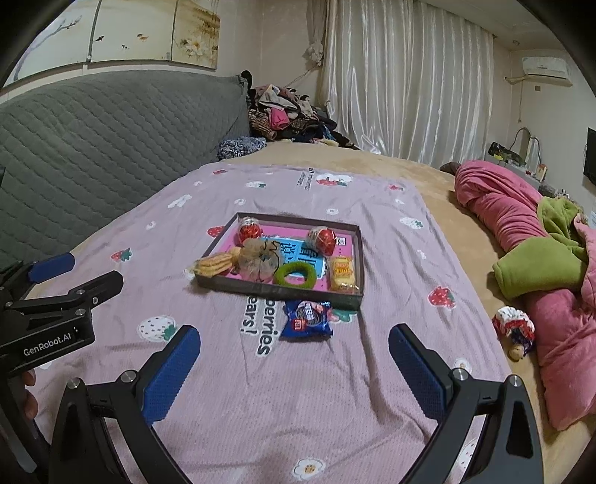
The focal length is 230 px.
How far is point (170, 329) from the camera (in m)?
0.31
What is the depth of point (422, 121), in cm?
199.4
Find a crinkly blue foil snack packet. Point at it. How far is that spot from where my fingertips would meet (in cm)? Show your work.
Where the fingertips would meet: at (297, 323), depth ≈ 12.9 cm
Crinkly blue foil snack packet: at (306, 319), depth ≈ 32.1 cm
Ahead = object depth - fingertip depth = 32.1 - 12.9 = 19.2 cm
Right of the fingertips ≈ 1.4 cm
Down from the fingertips ≈ 4.9 cm
Distance = √(ahead² + right² + down²) = √(19.2² + 1.4² + 4.9²) = 19.9 cm
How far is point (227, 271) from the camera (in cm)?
42.2
